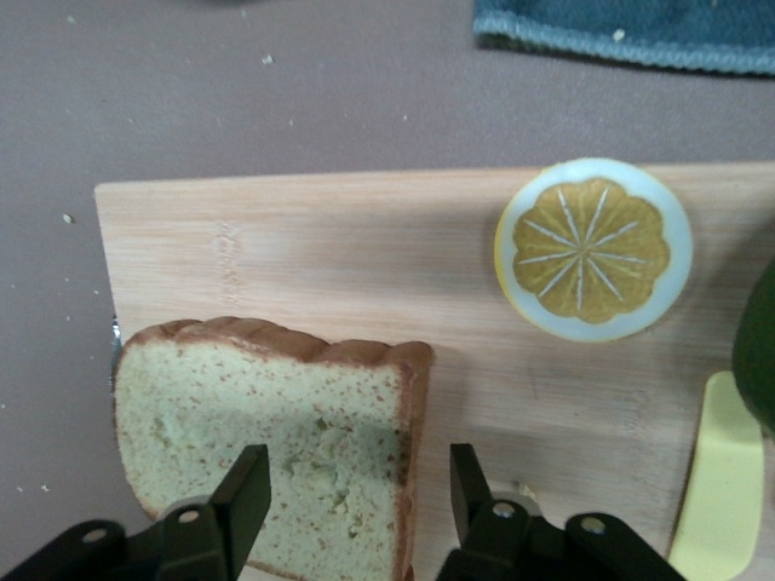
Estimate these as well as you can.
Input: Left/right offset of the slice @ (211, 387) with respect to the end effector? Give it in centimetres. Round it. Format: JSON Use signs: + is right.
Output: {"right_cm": -6}
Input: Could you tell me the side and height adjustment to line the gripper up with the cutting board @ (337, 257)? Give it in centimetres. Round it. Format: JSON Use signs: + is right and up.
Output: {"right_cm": -1, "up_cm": 7}
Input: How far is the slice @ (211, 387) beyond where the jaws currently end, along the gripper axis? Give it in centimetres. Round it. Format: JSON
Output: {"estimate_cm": 3}
